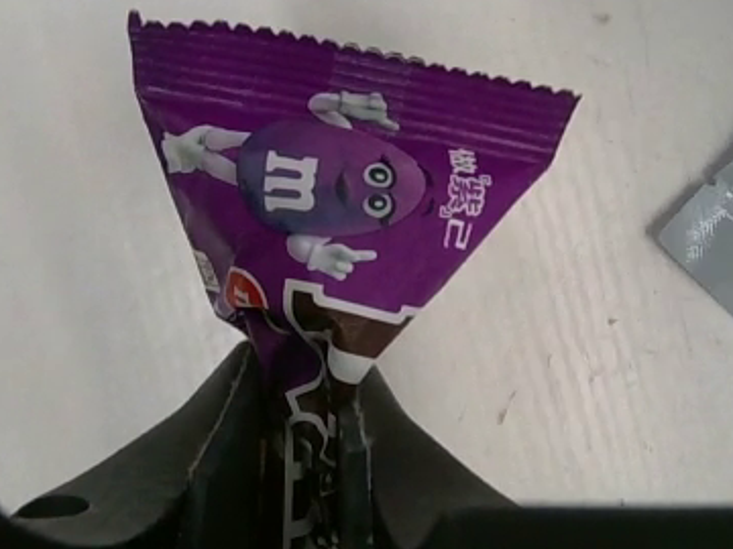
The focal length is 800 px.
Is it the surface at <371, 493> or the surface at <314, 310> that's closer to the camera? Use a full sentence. Looking at the surface at <371, 493> and the surface at <314, 310>, what sits nearer the lens is the surface at <371, 493>.
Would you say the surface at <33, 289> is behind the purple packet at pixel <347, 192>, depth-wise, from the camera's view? Yes.
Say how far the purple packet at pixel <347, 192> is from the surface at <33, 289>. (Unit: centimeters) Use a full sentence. The purple packet at pixel <347, 192> and the surface at <33, 289> sit about 11.3 centimeters from each other.
